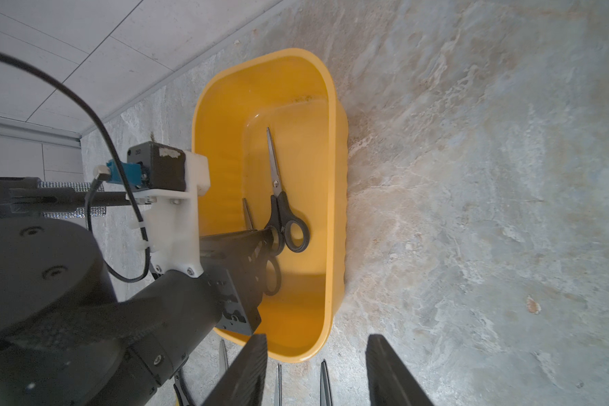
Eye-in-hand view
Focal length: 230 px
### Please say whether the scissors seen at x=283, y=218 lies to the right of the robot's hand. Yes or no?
No

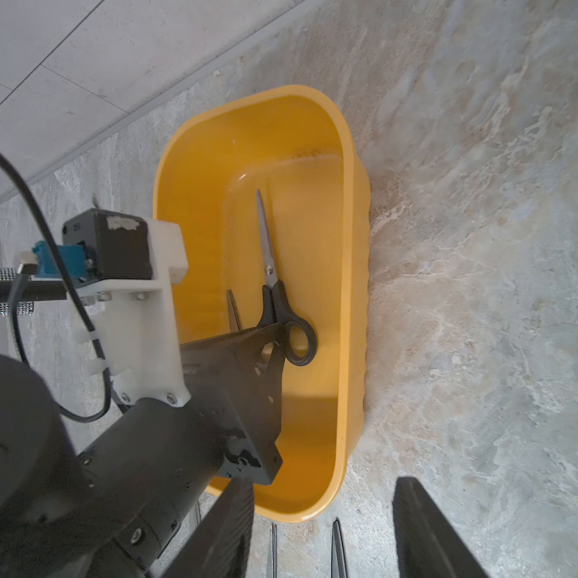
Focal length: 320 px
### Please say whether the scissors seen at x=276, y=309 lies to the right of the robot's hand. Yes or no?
No

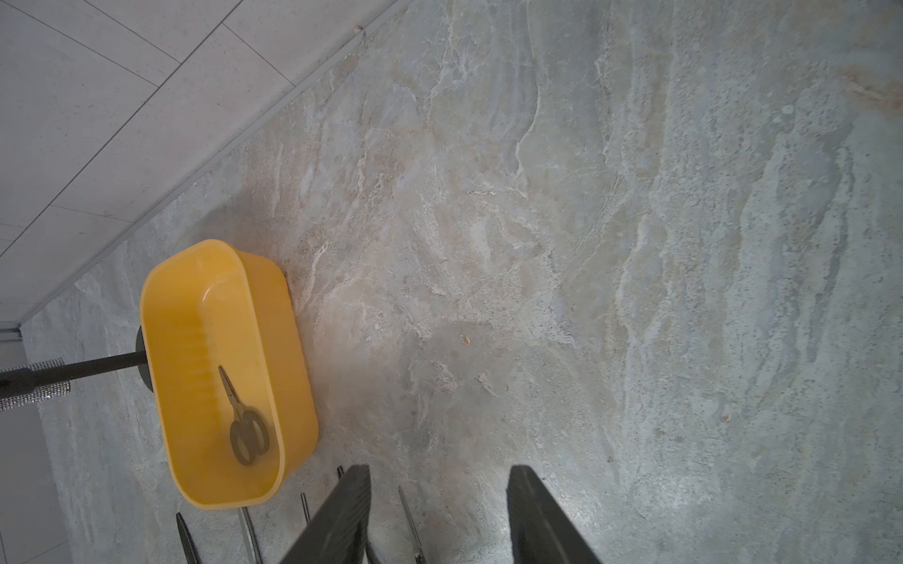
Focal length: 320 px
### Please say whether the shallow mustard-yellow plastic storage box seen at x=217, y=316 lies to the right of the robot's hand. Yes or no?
No

